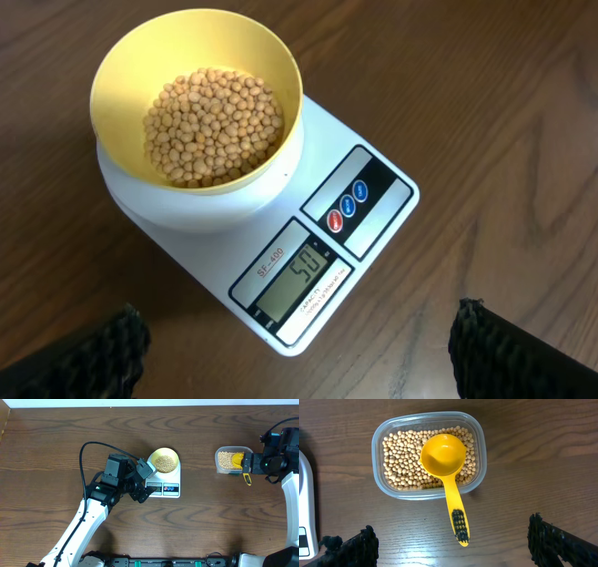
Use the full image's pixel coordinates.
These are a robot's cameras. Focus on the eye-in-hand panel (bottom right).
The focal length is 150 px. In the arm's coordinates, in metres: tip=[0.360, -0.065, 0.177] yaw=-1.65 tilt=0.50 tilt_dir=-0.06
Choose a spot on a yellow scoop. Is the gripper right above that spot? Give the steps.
Yellow scoop: at (441, 454)
Going straight down, the gripper lands at: (447, 514)
Offset right in the image: about -0.011 m
Offset up in the image: about 0.085 m
Image right, in the arm's axes = (cos(yaw), sin(yaw)) = (cos(-1.65), sin(-1.65)) = (-0.079, -0.997)
Image up, in the arm's axes = (-sin(yaw), cos(yaw)) = (0.997, -0.079)
Move = offset right * image right + offset up * image up = -0.011 * (-0.079, -0.997) + 0.085 * (0.997, -0.079) = (0.086, 0.004) m
Goal = tip + move = (0.360, -0.065) + (0.086, 0.004) = (0.446, -0.061) m
Distance to move = sqrt(0.086^2 + 0.004^2) = 0.086 m
Lined up (within 0.02 m)? 0.086 >= 0.02, so no
